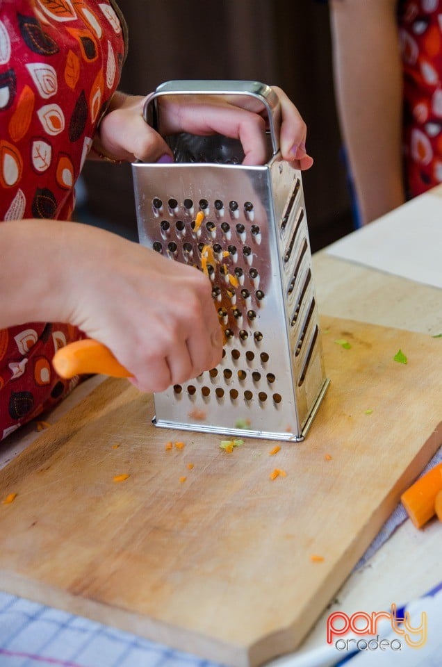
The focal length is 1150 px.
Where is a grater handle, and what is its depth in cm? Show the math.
Position in the image: (218, 90)
Edge pixels: (150, 93), (279, 104)
Span in pixels = sqrt((279 - 150)^2 + (104 - 93)^2) = 129 px
Real span: about 8.0 cm
Distance = focal length * real span / span in pixels = 1150 * 8.0 / 129 = 71.3 cm
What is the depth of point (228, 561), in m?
0.650
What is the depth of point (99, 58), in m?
0.787
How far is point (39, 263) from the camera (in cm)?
64.0
